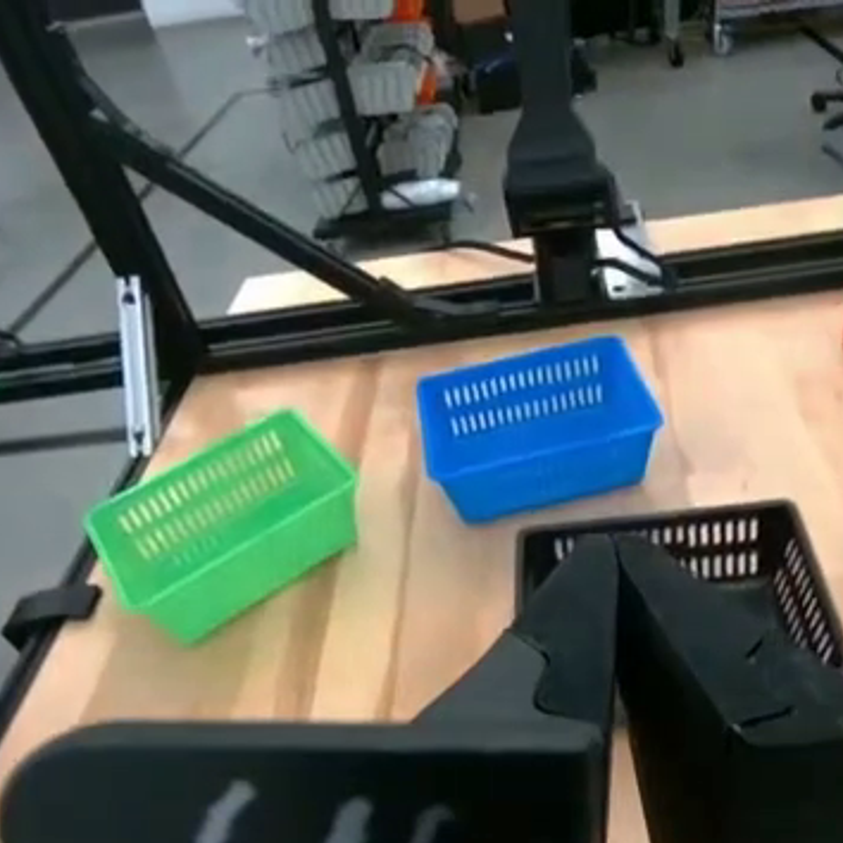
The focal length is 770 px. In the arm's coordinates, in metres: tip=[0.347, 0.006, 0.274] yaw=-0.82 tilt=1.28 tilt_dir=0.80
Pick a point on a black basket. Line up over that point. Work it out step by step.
Black basket: at (739, 546)
Going straight down, the gripper lands: below the image
Error right in the image ≈ 0.063 m
Error up in the image ≈ 0.234 m
Image right, in the arm's axes = (cos(yaw), sin(yaw)) = (cos(-0.82), sin(-0.82)) = (0.682, -0.731)
Image up, in the arm's axes = (-sin(yaw), cos(yaw)) = (0.731, 0.682)
Move = error right * image right + error up * image up = 0.063 * (0.682, -0.731) + 0.234 * (0.731, 0.682) = (0.214, 0.114) m
New position = tip + move = (0.347, 0.006) + (0.214, 0.114) = (0.561, 0.120) m
Distance to move = sqrt(0.214^2 + 0.114^2) = 0.242 m
Already lined up (within 0.02 m)? 0.242 >= 0.02, so no
